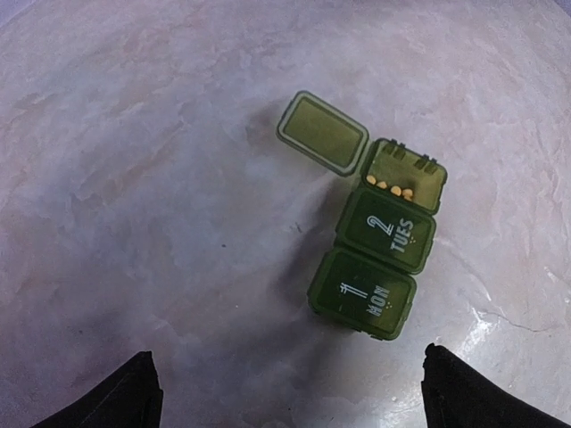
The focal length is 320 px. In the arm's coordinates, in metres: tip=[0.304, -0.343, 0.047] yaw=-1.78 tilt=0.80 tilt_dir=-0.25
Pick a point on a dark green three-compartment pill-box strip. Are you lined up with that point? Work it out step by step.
Dark green three-compartment pill-box strip: pixel (361, 287)
Spot straight below the gripper: (286, 357)
Error right in the image ~ 0.030 m
Error up in the image ~ 0.029 m
Image right, in the arm's axes = (cos(yaw), sin(yaw)) = (cos(-1.78), sin(-1.78)) = (-0.208, -0.978)
Image up, in the arm's axes = (-sin(yaw), cos(yaw)) = (0.978, -0.208)
Move = error right * image right + error up * image up = 0.030 * (-0.208, -0.978) + 0.029 * (0.978, -0.208) = (0.022, -0.035) m
New position = tip + move = (0.304, -0.343) + (0.022, -0.035) = (0.326, -0.378) m
Distance to move = sqrt(0.022**2 + (-0.035)**2) = 0.041 m
Lined up (within 0.02 m)? 0.041 >= 0.02, so no
